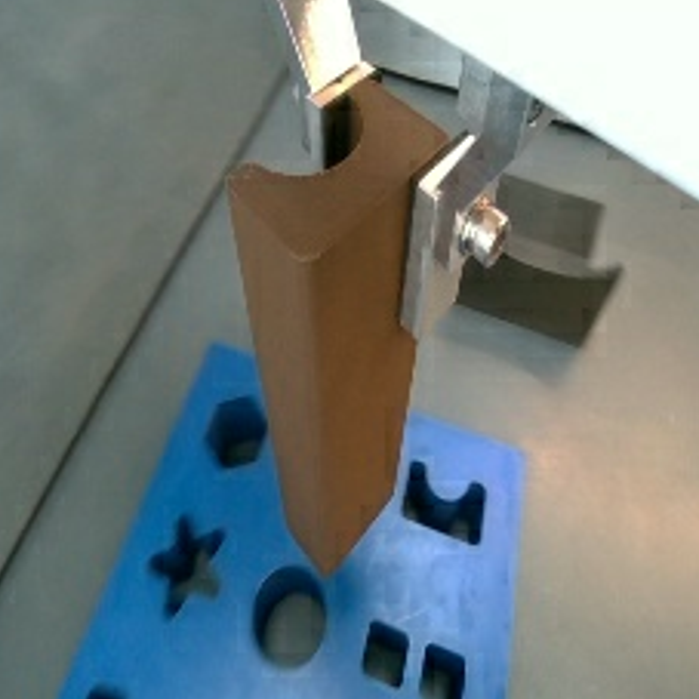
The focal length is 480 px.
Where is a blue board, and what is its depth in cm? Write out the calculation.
Pixel: (414, 654)
Opposite edges: (127, 546), (506, 676)
Span in the image = sqrt((506 - 127)^2 + (676 - 546)^2) = 401 px
Physical span: about 22.5 cm
Distance = focal length * physical span / span in the image = 480 * 22.5 / 401 = 26.9 cm
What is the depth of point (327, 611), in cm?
27.4
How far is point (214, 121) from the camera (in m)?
0.48
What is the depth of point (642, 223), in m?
0.48
